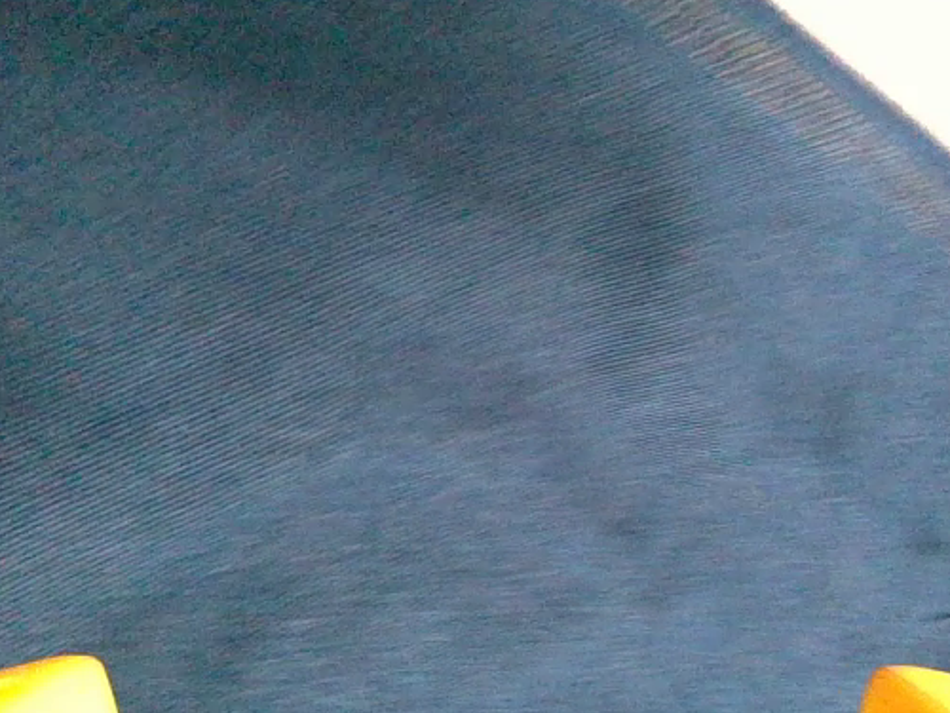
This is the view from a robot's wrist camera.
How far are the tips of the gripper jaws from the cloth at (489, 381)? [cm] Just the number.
9.0
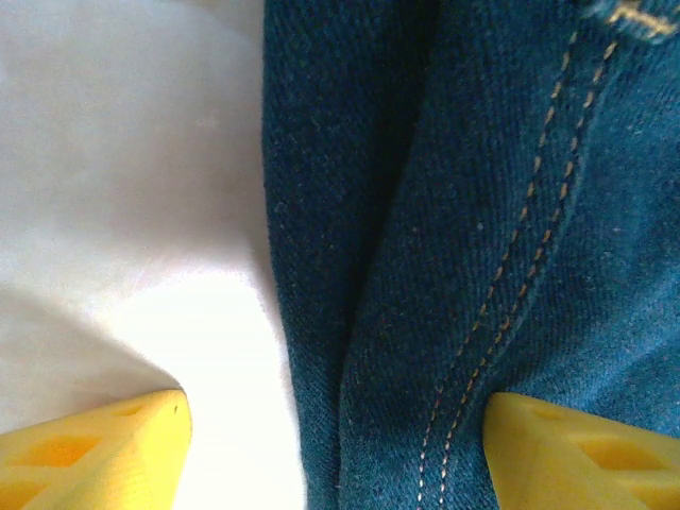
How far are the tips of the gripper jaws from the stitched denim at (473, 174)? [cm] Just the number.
5.9
